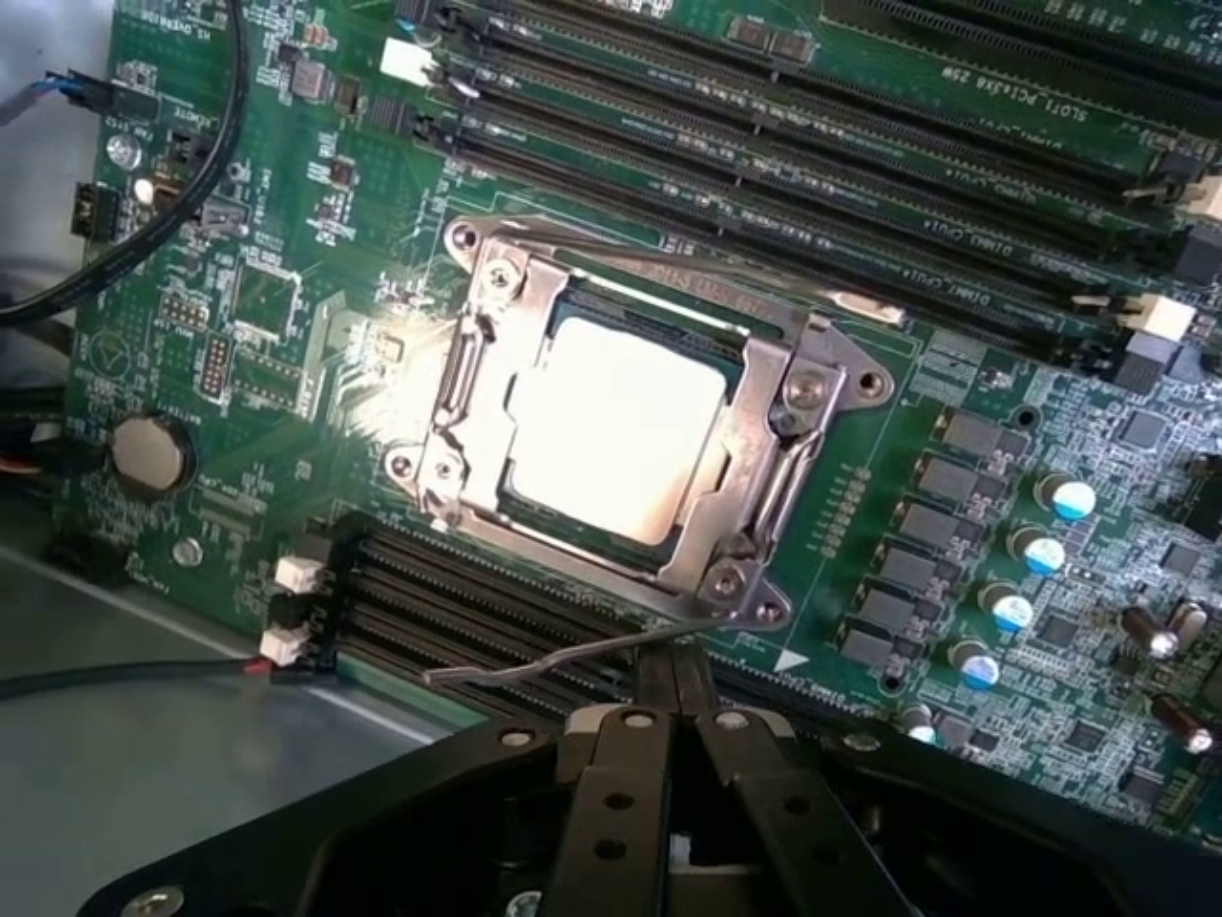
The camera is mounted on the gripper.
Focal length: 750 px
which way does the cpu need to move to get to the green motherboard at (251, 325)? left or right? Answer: left
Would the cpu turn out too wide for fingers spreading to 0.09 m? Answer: no
